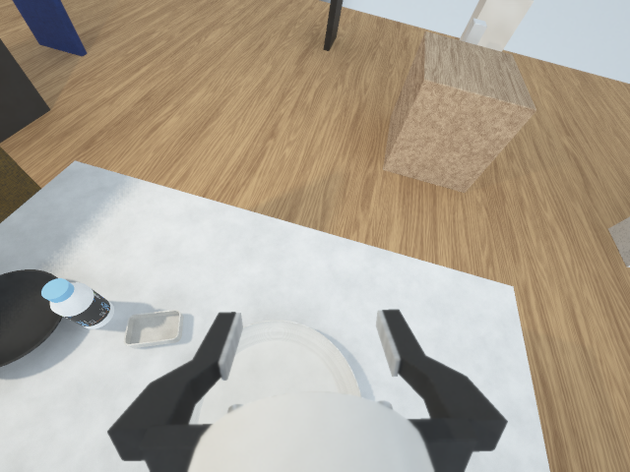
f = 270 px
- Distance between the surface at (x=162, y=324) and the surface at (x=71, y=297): 0.132 m
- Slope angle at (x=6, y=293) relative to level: 36°
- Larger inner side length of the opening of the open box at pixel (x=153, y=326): 0.075 m
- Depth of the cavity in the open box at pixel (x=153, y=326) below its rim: 0.017 m
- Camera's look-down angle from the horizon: 55°
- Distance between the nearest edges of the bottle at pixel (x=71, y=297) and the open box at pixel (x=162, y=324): 0.036 m
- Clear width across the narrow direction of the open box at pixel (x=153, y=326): 0.045 m
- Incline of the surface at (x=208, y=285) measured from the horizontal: 0°
